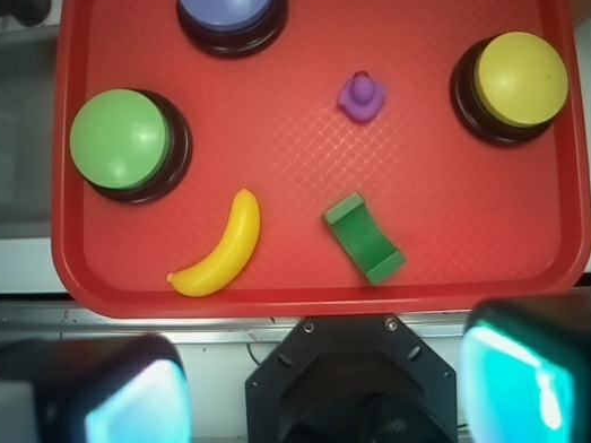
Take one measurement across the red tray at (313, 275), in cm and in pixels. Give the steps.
True span ~ 40.4 cm
Edges: (54, 132), (583, 132)
Span in pixels = 583 - 54 = 529 px
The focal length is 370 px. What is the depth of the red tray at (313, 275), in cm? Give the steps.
Distance from the camera = focal length * true span / span in pixels = 370 * 40.4 / 529 = 28.3 cm
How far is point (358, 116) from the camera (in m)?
0.280
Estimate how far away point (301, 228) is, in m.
0.284
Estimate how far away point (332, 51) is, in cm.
29.2
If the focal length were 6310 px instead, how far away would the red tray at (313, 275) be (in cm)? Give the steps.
Distance from the camera = focal length * true span / span in pixels = 6310 * 40.4 / 529 = 481.9 cm
